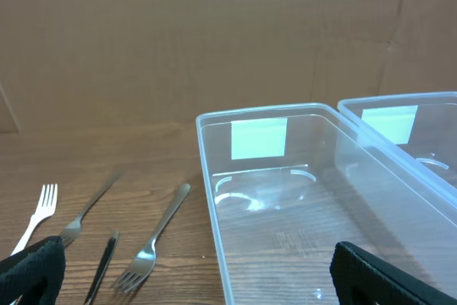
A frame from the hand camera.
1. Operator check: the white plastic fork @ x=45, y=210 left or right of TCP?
Aligning the TCP with the white plastic fork @ x=45, y=210 requires a shift to the left.
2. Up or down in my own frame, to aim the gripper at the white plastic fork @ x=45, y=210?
In the gripper frame, pointing straight at the white plastic fork @ x=45, y=210 requires the gripper to move down.
